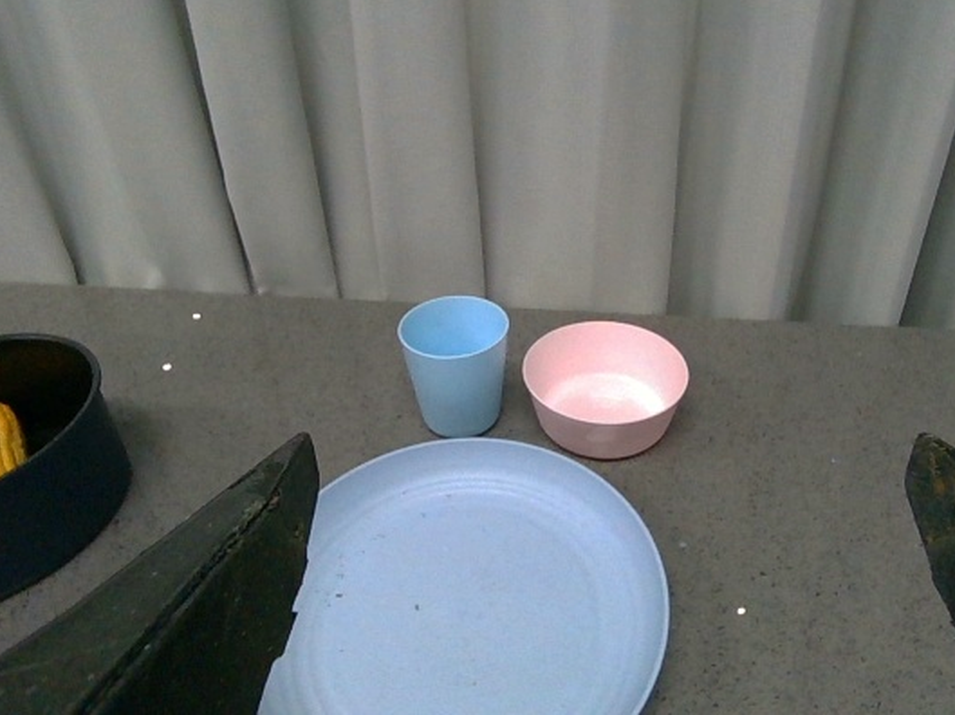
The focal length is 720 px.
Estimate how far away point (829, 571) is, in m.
0.427
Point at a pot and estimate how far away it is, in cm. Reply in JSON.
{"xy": [42, 481], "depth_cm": 40.8}
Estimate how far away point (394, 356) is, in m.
0.619
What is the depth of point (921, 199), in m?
0.599
